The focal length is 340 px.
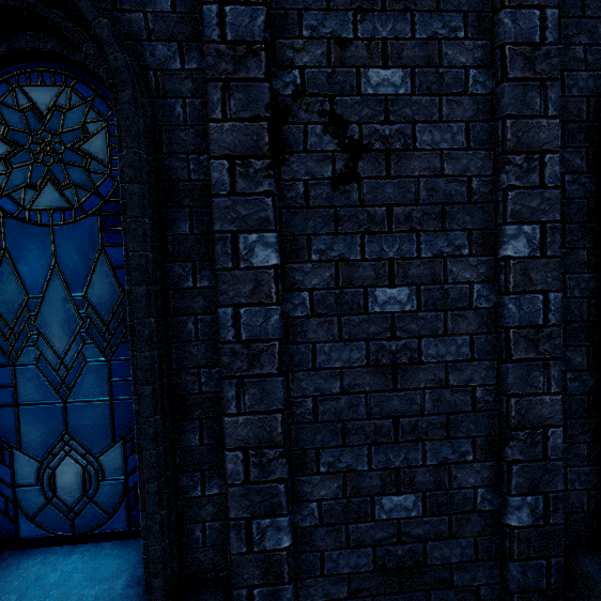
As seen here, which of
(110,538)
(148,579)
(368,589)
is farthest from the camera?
(110,538)

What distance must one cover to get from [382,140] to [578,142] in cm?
144

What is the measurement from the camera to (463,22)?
7.90 feet

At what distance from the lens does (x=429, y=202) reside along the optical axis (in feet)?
7.97

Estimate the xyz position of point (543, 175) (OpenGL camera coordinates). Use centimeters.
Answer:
(170, 87, -243)

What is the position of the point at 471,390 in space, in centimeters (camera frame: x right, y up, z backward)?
(124, -66, -250)

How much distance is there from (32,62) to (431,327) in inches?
140

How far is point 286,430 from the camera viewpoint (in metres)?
2.35

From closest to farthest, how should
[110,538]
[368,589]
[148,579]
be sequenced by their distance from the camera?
1. [148,579]
2. [368,589]
3. [110,538]

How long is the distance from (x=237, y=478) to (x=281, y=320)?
1.11 metres

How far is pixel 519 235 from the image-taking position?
2.43m

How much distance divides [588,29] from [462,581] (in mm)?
4102

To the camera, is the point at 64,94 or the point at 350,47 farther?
the point at 64,94

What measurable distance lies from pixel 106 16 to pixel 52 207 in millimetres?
1348

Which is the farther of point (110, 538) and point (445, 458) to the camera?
point (110, 538)

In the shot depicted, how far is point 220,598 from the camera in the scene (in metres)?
2.26

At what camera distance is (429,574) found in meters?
2.52

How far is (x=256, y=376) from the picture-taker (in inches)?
90.4

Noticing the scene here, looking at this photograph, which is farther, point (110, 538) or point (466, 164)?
point (110, 538)

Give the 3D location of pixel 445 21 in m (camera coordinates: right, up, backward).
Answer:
(1.00, 1.93, -2.40)

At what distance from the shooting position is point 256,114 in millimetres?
2239

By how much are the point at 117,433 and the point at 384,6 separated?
3.68 m

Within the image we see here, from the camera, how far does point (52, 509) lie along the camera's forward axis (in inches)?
105
